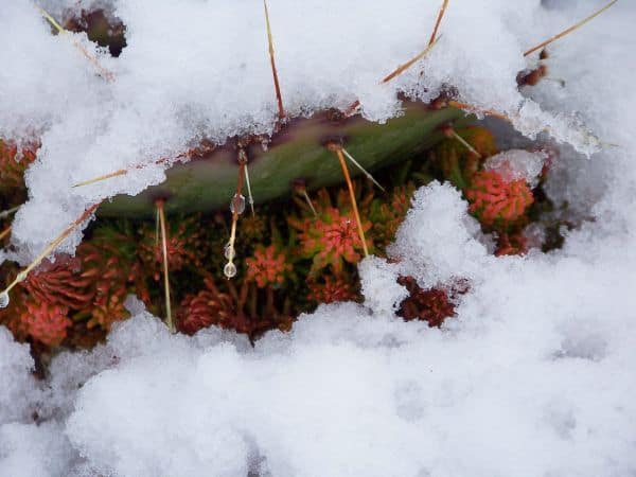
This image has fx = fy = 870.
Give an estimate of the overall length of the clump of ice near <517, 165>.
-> 0.7 in
